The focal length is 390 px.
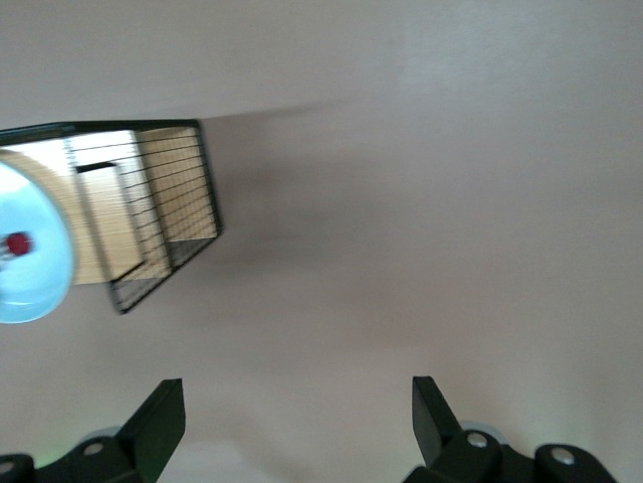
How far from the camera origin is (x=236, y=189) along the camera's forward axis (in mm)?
535

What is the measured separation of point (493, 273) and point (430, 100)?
24.5 cm

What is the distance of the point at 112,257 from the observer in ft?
1.341

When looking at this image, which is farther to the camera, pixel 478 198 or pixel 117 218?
pixel 478 198

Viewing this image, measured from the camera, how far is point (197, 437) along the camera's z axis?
693 millimetres

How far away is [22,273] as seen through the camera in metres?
0.424

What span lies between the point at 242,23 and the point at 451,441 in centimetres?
50.0

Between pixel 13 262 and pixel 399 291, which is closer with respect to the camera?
pixel 13 262

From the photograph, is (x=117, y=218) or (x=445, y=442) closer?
(x=445, y=442)

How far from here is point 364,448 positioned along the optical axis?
656mm

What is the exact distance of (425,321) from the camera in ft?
1.856

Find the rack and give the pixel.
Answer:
(166, 215)

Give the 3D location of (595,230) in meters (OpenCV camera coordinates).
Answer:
(0.348, -0.016, 0.494)

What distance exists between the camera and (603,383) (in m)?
0.563

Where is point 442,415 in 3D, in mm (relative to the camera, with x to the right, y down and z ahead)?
(36, 53, 118)

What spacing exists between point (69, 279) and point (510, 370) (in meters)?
0.590

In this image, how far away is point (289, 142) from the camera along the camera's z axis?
50.6 centimetres

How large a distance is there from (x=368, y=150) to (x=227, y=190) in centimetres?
19.9
